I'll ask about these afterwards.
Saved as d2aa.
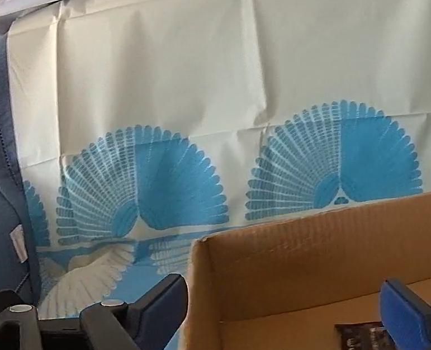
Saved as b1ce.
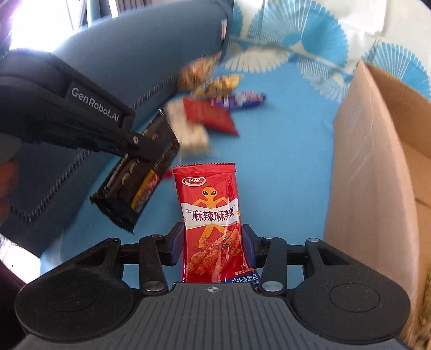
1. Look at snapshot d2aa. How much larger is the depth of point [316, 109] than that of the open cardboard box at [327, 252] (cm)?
20.9 cm
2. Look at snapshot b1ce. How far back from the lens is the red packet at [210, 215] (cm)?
14.4 cm
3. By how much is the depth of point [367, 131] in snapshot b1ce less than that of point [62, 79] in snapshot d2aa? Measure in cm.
45.7 cm
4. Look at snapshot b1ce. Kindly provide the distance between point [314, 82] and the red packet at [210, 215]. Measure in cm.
42.2 cm
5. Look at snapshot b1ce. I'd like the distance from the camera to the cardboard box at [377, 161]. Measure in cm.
11.9 cm
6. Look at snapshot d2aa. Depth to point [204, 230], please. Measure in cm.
60.6 cm
